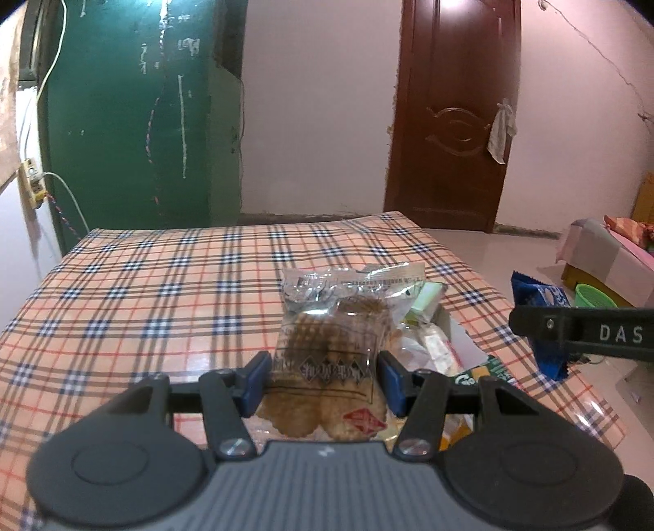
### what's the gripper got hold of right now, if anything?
It looks to be holding a clear plastic packet between its jaws.

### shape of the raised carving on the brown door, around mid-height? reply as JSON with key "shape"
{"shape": "oval"}

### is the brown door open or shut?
looks shut

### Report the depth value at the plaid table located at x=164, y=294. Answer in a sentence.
Looking through the camera, the plaid table located at x=164, y=294 is about 16.9 inches away.

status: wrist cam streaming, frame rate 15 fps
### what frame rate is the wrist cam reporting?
The wrist cam is reporting 15 fps.

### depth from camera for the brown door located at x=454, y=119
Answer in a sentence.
From the viewpoint of this photo, the brown door located at x=454, y=119 is 61.7 inches away.

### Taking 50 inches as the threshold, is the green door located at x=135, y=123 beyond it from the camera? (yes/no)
no

